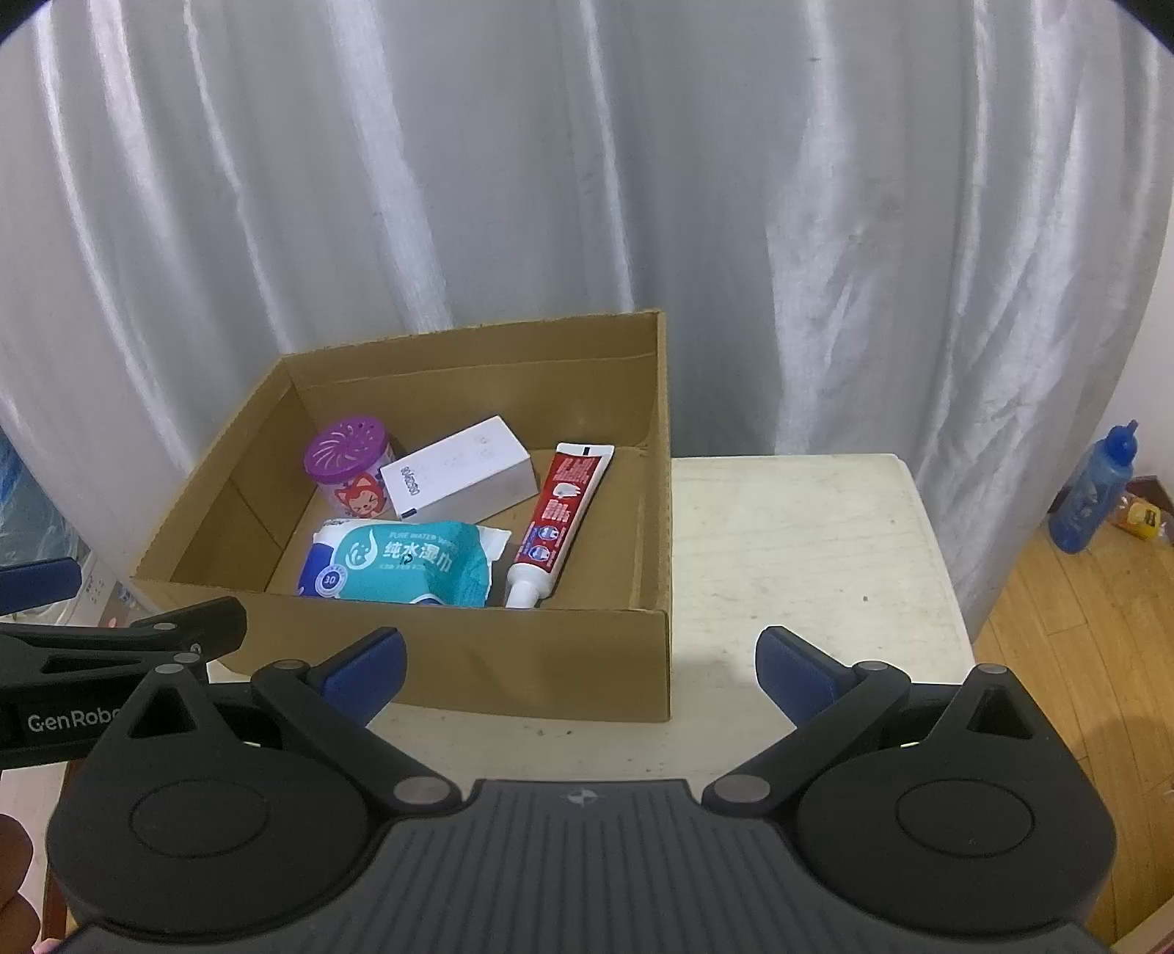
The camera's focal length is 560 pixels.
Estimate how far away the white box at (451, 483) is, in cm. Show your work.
Physical size ≈ 9.6 cm
Opposite edges: (394, 509), (526, 451)
Size in pixels = √((526 - 394)² + (509 - 451)²) = 144 px
Depth = focal length · physical size / size in pixels = 560 · 9.6 / 144 = 37.3 cm
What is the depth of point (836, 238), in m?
0.402
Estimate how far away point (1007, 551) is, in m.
0.712
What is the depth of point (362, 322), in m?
0.478
